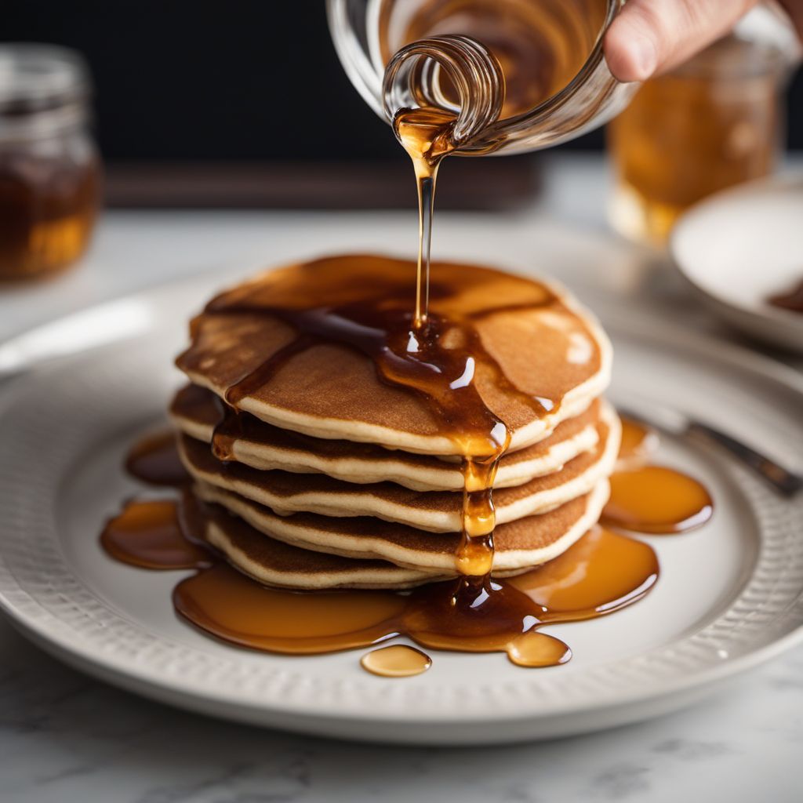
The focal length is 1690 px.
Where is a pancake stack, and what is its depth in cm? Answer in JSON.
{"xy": [386, 439], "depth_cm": 43.7}
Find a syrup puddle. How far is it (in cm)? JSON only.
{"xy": [419, 609], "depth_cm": 44.5}
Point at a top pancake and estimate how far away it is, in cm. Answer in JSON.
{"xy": [351, 377], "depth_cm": 45.6}
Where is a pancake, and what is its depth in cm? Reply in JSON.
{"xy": [397, 495], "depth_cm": 44.6}
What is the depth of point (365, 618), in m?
0.442
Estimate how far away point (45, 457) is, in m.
0.515
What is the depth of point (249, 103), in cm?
89.8
